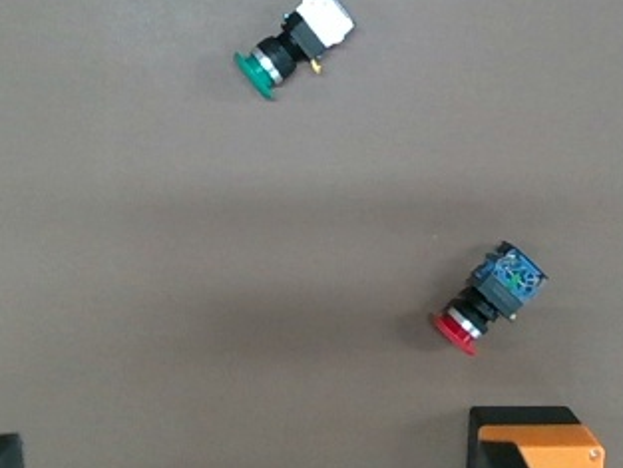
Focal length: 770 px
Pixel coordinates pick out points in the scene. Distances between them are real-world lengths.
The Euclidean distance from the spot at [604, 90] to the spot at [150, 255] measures 33.9cm.
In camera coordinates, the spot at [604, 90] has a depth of 53.0cm.
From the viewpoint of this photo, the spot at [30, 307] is 55.4cm away.
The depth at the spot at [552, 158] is 54.0cm.
